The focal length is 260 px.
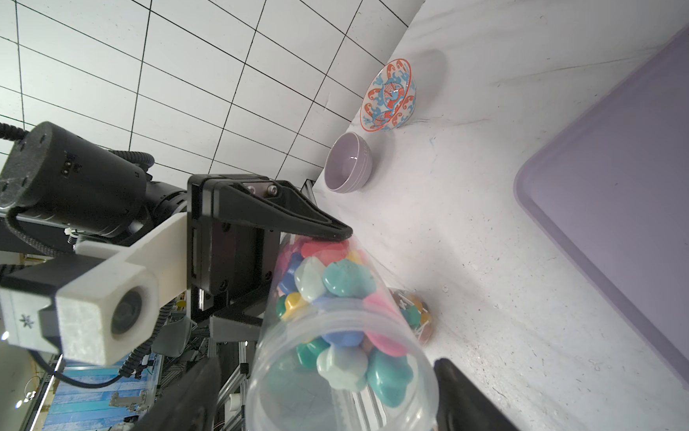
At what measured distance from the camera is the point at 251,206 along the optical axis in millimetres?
157

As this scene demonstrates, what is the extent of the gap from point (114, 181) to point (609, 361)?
0.41m

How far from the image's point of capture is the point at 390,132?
53.2 cm

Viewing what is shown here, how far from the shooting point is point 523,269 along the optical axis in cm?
30.0

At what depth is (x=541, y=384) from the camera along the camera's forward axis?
265 mm

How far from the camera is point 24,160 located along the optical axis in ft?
0.47

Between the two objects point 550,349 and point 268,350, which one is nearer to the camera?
point 268,350

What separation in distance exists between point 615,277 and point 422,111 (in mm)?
335

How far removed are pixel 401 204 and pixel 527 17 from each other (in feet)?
0.91

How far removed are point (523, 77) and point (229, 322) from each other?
0.42 meters

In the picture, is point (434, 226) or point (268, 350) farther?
point (434, 226)

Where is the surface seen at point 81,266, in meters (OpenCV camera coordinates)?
(-0.117, 0.021, 0.107)

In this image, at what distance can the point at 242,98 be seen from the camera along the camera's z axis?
577mm

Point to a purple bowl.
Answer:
[347, 162]

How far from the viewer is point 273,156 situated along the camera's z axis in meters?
0.69

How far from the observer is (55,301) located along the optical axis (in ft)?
0.30

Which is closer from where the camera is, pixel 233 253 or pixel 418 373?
pixel 418 373

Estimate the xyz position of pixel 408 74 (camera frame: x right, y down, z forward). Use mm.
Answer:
(103, -219, 455)
